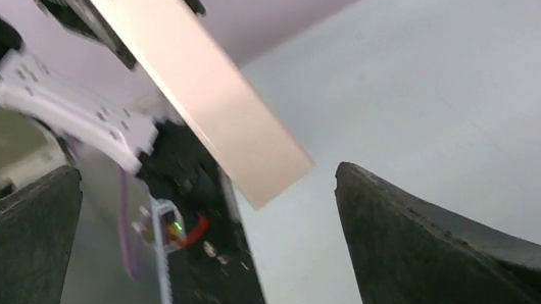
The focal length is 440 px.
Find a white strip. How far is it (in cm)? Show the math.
Pixel: (258, 154)
Edge pixels: (139, 62), (196, 17)
Span in the image = √((196 - 139)² + (62 - 17)²) = 73 px
Actual span ≈ 2.8 cm
Distance = focal length · actual span / span in the image = 440 · 2.8 / 73 = 16.9 cm
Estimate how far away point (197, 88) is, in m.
0.17
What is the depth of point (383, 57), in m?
0.65
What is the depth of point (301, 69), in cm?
72.3
